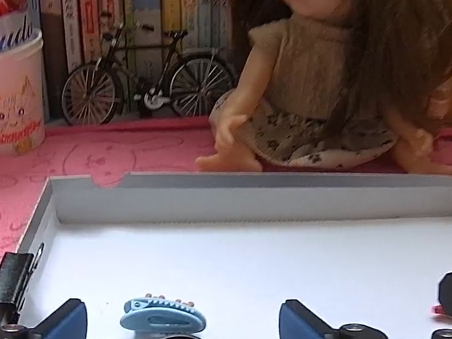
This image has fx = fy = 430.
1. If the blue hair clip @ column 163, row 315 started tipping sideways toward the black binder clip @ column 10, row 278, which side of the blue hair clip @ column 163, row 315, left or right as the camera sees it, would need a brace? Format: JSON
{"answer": "left"}
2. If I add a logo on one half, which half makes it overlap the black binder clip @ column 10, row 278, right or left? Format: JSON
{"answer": "left"}
